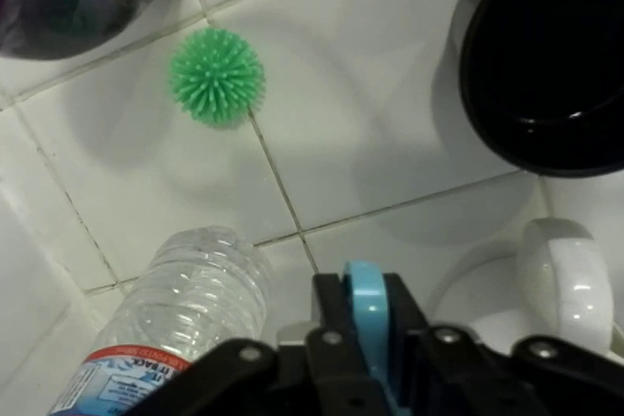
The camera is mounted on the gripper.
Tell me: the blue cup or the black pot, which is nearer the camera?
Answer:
blue cup
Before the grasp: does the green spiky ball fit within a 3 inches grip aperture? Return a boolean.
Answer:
True
